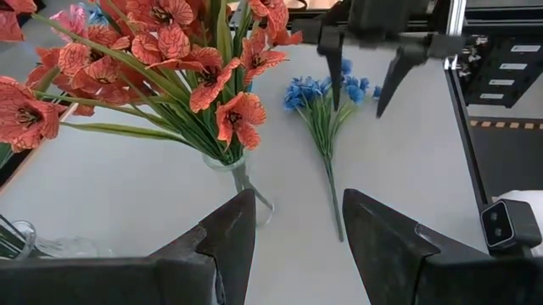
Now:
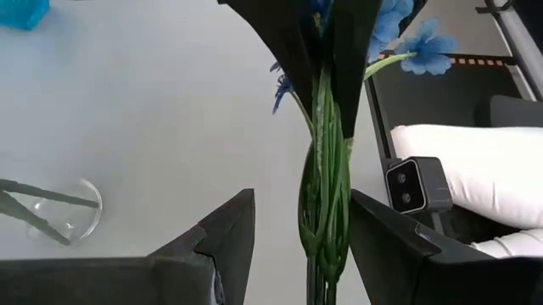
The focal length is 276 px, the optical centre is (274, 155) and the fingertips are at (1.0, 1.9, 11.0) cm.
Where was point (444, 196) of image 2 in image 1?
[533, 231]
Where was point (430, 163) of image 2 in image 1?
[520, 206]
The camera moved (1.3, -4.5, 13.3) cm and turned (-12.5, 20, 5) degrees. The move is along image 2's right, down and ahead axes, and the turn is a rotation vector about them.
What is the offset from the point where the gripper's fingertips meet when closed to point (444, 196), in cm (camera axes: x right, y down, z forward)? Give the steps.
In image 1: (533, 231)
Lens distortion: small
Without the rotation = (533, 231) rotated by (12.5, -20, -5) degrees = (390, 146)
Shift in x = 390 - 444 = -54 px
Pixels from centre = 390 - 274 = 116 px
Depth = (focal length · move right - pixels from centre · move ahead) / shift = (276 · 1.3 - 116 · 13.3) / (-54) = (358.8 - 1542.8) / (-54) = -1184 / (-54) = 21.9 cm
Right of the camera = (x - centre x) · depth / focal length = (444 - 274) · 21.9 / 276 = 13.5 cm
Down from the camera = (y - centre y) · depth / focal length = (196 - 155) · 21.9 / 276 = 3.3 cm
Offset = (right, down, depth) - fingertips = (13.5, 3.3, 21.9) - (1.0, 1.9, 11.0) = (12.5, 1.4, 10.9) cm
Between the fingers? no
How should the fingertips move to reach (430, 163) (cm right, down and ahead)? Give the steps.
In image 1: (520, 206)
Lens distortion: small
Without the rotation = (520, 206) rotated by (12.5, -20, -5) degrees = (383, 127)
Shift in x = 383 - 430 = -47 px
Pixels from centre = 383 - 274 = 109 px
Depth = (focal length · move right - pixels from centre · move ahead) / shift = (276 · 1.3 - 109 · 13.3) / (-47) = (358.8 - 1449.7) / (-47) = -1090.9 / (-47) = 23.2 cm
Right of the camera ≈ 13.3 cm
Down from the camera ≈ 0.7 cm
Offset = (right, down, depth) - fingertips = (13.3, 0.7, 23.2) - (1.0, 1.9, 11.0) = (12.3, -1.2, 12.2) cm
Between the fingers? no
